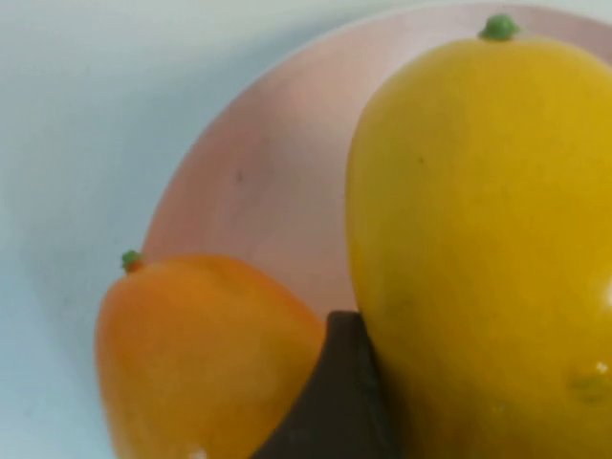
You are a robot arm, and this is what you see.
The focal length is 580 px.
What distance separates the orange mango located at x=202, y=354 from the camera, in mm?
Answer: Maybe 134 millimetres.
camera to point x=597, y=182 distance pls
Give it in mm.
Answer: It's about 87 millimetres away.
Can you tell me whether point x=526, y=352 or point x=118, y=406 is closer to the camera?
Answer: The nearer one is point x=526, y=352.
